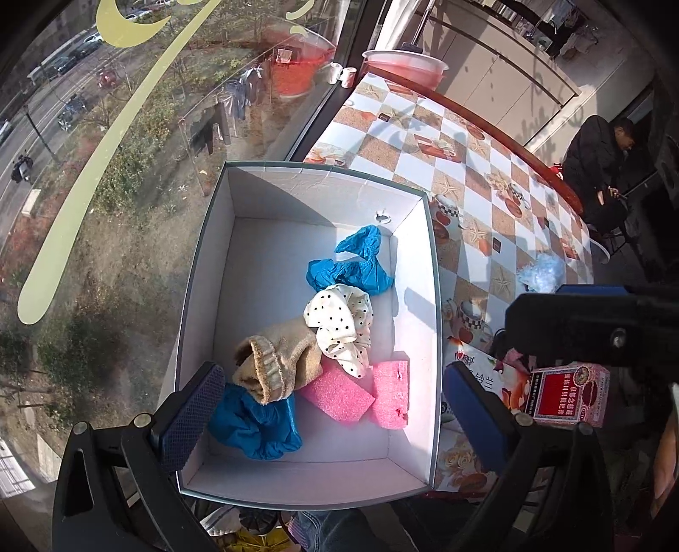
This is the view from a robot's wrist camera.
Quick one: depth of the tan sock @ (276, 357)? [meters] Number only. 0.211
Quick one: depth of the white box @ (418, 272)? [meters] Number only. 0.249
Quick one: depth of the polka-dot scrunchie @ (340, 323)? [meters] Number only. 0.225
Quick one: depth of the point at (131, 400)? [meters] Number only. 0.736
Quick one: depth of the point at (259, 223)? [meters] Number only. 0.300
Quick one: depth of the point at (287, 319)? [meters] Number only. 0.278
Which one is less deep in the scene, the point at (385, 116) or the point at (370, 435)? point at (370, 435)
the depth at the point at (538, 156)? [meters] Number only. 1.270
